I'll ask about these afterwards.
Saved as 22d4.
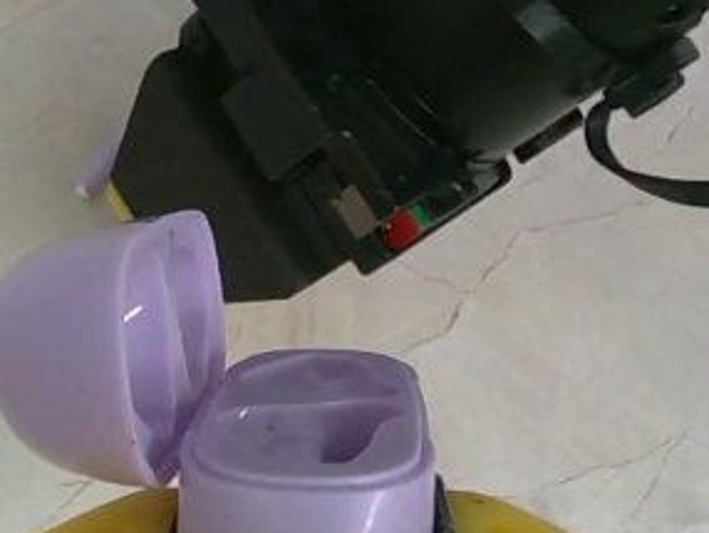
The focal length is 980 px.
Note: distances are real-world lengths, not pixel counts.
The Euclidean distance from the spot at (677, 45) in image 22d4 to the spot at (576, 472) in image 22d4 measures 0.167 m.
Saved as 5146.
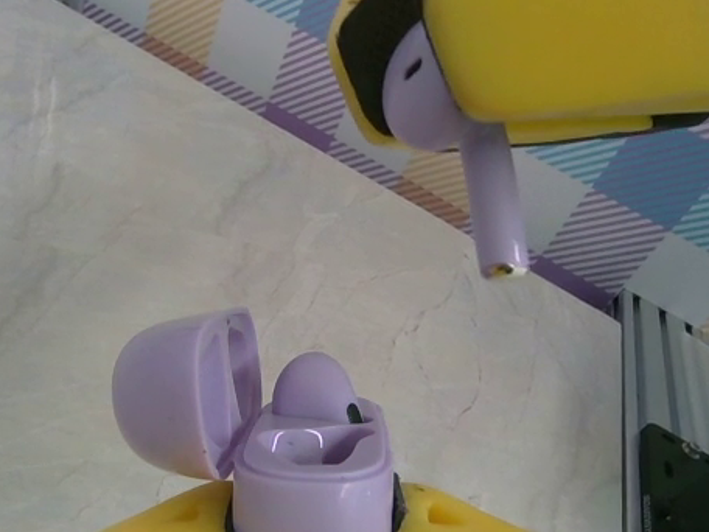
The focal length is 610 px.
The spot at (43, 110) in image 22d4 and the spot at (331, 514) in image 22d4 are 0.244 m apart.
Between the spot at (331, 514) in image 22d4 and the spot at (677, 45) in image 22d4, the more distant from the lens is the spot at (677, 45) in image 22d4.
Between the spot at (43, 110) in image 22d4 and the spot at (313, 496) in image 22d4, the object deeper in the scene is the spot at (43, 110) in image 22d4.
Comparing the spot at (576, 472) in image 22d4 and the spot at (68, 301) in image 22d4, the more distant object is the spot at (576, 472) in image 22d4.
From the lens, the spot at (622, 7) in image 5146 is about 0.059 m away.
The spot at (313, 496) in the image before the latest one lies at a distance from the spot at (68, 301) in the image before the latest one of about 0.026 m.
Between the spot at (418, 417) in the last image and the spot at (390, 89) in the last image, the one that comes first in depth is the spot at (390, 89) in the last image.
